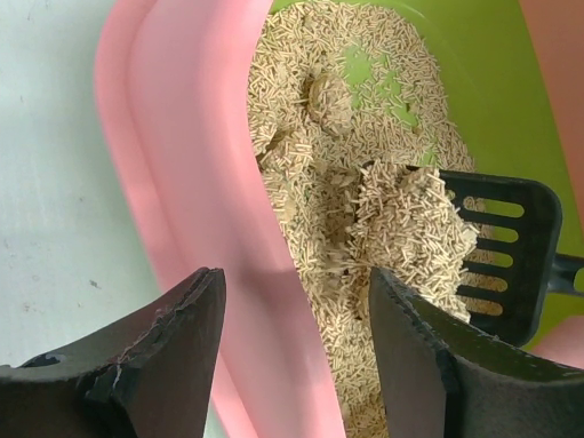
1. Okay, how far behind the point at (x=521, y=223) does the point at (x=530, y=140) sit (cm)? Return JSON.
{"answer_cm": 6.4}
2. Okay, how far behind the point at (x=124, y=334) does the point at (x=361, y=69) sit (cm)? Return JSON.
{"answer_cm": 23.6}
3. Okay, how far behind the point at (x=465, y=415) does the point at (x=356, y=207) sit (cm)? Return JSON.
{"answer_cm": 21.0}
